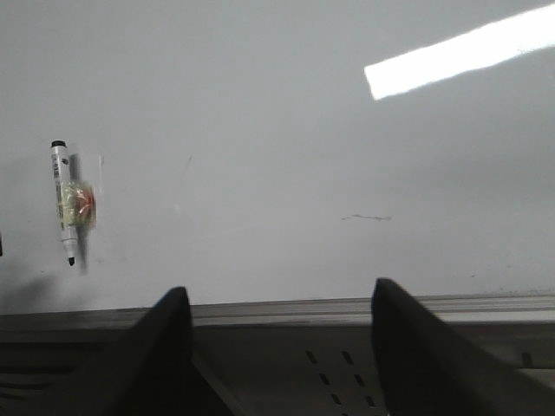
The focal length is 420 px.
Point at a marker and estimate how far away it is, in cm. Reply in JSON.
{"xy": [61, 159], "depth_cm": 44.4}
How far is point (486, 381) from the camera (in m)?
0.068
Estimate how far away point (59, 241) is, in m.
0.455
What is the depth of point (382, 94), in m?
0.322
